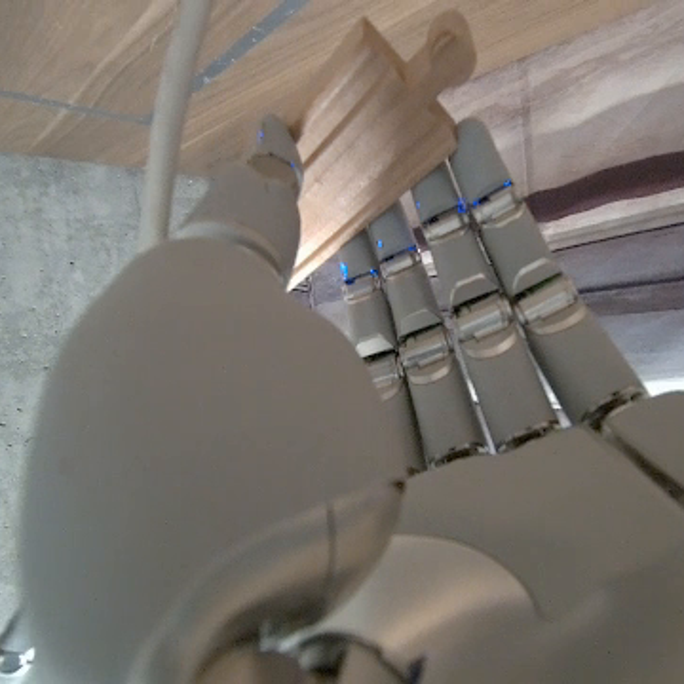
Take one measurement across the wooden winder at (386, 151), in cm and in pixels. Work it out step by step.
Real size ≈ 3.9 cm
Edges: (301, 130), (438, 164)
Apparent size = √((438 − 301)² + (164 − 130)²) = 141 px
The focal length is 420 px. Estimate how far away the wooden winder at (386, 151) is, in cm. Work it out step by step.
Depth = focal length × real size / apparent size = 420 × 3.9 / 141 = 11.6 cm
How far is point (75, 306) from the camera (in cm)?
71.7
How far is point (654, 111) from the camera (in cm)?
41.9
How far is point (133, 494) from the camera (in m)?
0.048
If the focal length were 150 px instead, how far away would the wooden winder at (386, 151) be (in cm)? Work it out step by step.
Depth = focal length × real size / apparent size = 150 × 3.9 / 141 = 4.1 cm
